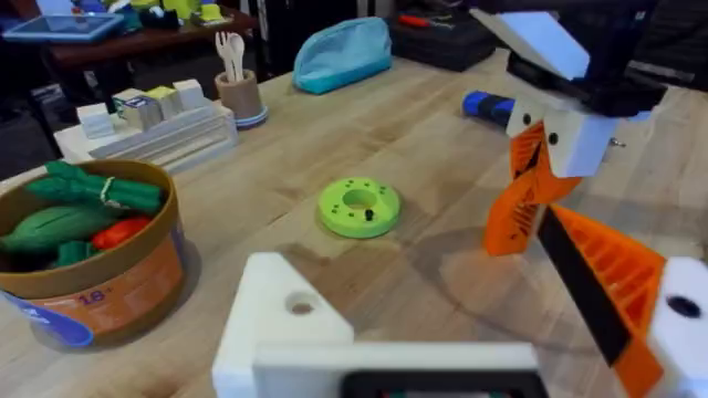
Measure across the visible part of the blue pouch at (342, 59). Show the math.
Physical size ~ 9.8 cm
Opposite edges: (331, 27), (350, 82)
Size in the image = sqrt((350 - 331)**2 + (82 - 27)**2) = 58 px
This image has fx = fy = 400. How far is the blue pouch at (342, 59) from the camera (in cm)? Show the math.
Distance = focal length * physical size / size in the image = 400 * 9.8 / 58 = 67.6 cm
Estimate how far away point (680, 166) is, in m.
0.526
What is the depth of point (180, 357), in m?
0.312
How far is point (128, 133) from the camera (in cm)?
48.6
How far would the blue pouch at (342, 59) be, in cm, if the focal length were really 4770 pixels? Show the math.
Distance = focal length * physical size / size in the image = 4770 * 9.8 / 58 = 806.0 cm
